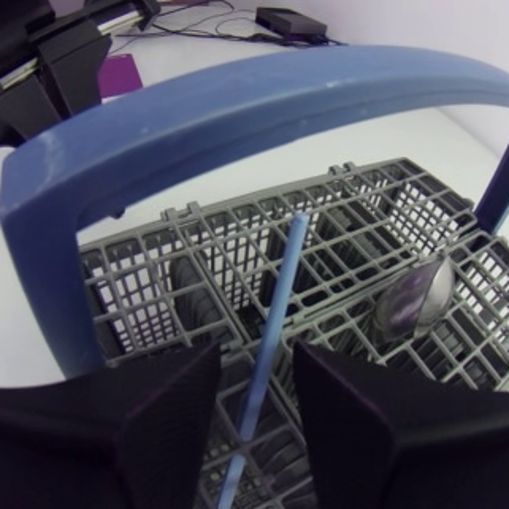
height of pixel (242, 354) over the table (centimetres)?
12.2cm
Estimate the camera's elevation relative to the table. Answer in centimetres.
23.5cm
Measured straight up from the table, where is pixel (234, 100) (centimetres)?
21.4cm
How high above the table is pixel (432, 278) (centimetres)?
15.2cm
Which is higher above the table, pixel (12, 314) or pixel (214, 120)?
pixel (214, 120)
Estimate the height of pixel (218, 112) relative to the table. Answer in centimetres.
21.3cm
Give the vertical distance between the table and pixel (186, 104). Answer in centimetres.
21.4cm
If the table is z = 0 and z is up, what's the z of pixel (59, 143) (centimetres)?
21.0cm
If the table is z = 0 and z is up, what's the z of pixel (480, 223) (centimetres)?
12.5cm
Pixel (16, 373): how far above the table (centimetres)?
0.0cm
